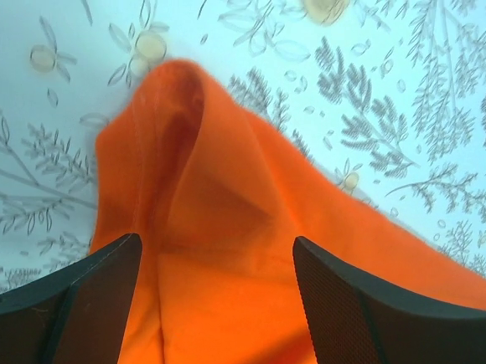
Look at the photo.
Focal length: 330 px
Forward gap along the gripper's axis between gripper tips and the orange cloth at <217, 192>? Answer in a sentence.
The axial distance from the jaws to the orange cloth at <217, 192> is 2.3 centimeters.
